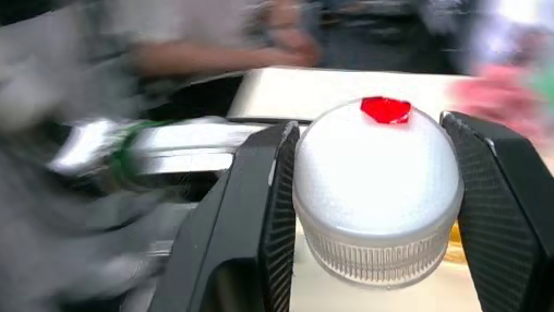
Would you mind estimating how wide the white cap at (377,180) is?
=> Roughly 3 cm.
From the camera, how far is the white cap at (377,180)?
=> 8 cm.
